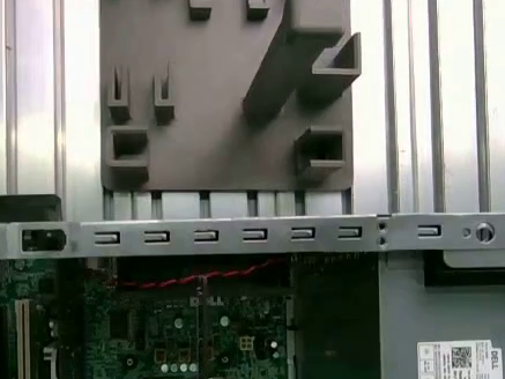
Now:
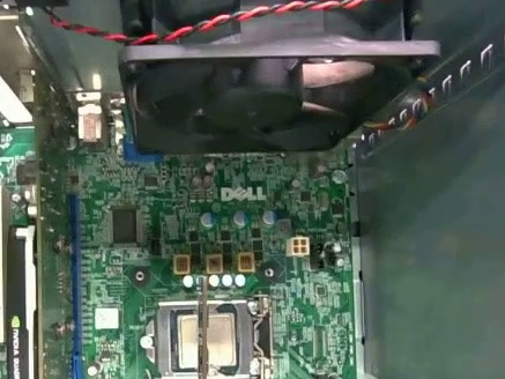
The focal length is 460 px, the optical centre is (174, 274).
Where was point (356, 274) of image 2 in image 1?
[290, 359]
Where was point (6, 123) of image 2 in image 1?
hidden
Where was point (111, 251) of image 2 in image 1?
[109, 343]
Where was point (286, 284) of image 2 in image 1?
[237, 368]
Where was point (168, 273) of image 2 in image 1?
[150, 360]
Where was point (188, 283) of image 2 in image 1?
[165, 369]
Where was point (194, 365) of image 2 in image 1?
out of view
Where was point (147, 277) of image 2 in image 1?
[135, 363]
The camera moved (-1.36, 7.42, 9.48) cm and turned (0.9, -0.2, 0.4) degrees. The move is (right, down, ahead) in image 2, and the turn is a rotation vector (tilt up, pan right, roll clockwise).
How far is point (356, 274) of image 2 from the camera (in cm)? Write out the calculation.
Match in image 1: (290, 359)
Lens distortion: small
Without the rotation = (290, 359) rotated by (-0.9, 0.2, -0.4) degrees = (293, 366)
Parallax in y = 366 − 274 = 92 px
Pixels from centre = 366 − 274 = 92 px
Depth = (focal length × move down − pixels from centre × move ahead) / parallax = (460 × 7.42 − 92 × 9.48) / 92 = (3413.2 − 872.16) / 92 = 2541.04 / 92 = 27.6 cm
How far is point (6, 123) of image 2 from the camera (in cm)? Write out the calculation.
Match in image 1: hidden, so can't triangulate
Depth by eye ≈ 26.2 cm
